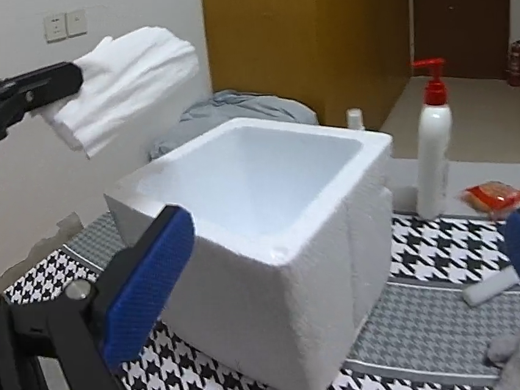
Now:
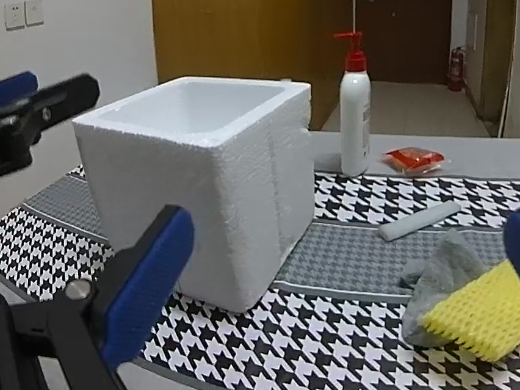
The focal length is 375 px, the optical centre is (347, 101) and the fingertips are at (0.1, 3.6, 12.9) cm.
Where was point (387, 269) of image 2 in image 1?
[471, 343]
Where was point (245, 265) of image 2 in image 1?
[317, 362]
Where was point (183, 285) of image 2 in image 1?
[242, 366]
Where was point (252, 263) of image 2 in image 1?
[324, 357]
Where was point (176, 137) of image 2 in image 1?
[238, 242]
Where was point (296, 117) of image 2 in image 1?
[377, 181]
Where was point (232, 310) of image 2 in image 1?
out of view
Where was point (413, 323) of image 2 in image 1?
out of view
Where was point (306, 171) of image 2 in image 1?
[384, 235]
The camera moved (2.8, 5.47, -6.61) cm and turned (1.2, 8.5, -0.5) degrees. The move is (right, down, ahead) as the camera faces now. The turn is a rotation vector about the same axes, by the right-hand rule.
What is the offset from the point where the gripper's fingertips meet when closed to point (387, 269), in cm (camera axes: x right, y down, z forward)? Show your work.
In image 1: (471, 343)
Lens distortion: too large to triangulate
Depth ≈ 34.1 cm
Right of the camera ≈ 3.9 cm
Down from the camera ≈ 16.6 cm
Offset = (right, down, depth) − fingertips = (3.9, 16.6, 34.1) − (0.1, 3.6, 12.9) = (3.8, 13.0, 21.2) cm
Would the fingertips close on that exact spot? no
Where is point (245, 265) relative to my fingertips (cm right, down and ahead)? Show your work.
In image 1: (317, 362)
Lens distortion: too large to triangulate
Depth ≈ 26.7 cm
Right of the camera ≈ -8.1 cm
Down from the camera ≈ 13.0 cm
Offset = (right, down, depth) − fingertips = (-8.1, 13.0, 26.7) − (0.1, 3.6, 12.9) = (-8.2, 9.4, 13.8) cm
Would the fingertips close on that exact spot? no
